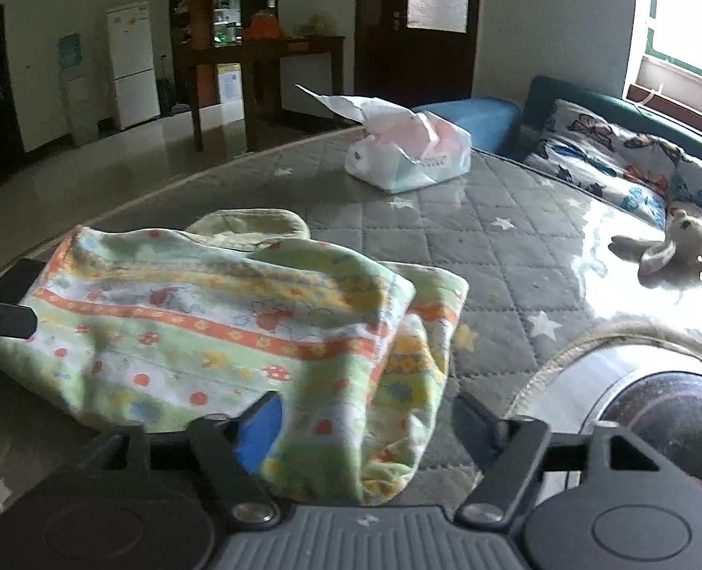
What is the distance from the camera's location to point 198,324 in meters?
0.210

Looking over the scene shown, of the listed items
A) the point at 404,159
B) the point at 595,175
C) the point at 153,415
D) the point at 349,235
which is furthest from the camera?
the point at 595,175

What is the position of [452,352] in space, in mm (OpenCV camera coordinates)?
(60, 40, 224)

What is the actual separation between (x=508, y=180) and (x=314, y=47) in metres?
2.224

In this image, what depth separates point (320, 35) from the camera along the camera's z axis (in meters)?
2.244

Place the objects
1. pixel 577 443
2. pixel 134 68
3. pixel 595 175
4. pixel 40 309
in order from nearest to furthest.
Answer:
pixel 577 443 < pixel 40 309 < pixel 595 175 < pixel 134 68

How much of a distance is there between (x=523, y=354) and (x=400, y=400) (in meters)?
0.093

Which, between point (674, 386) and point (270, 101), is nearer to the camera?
point (674, 386)

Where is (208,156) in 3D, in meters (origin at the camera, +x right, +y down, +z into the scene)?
(-1.017, -0.914, 2.539)

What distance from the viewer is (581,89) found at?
131.4cm

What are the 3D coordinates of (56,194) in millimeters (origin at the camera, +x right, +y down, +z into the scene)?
(-2293, -732, 2327)

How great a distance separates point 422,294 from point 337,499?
0.143 m

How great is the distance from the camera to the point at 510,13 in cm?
143.2

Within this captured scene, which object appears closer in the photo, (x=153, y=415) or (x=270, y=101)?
(x=153, y=415)

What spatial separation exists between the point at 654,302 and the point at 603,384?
130 mm

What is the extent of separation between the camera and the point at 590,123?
1.268 meters

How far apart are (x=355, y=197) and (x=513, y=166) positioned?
250 millimetres

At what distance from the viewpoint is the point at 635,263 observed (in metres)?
0.306

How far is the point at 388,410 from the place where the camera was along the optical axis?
0.583ft

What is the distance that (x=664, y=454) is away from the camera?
15.3 centimetres

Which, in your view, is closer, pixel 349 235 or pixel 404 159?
pixel 349 235

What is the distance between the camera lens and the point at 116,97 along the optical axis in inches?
127.15

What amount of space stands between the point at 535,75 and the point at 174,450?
1.992 metres
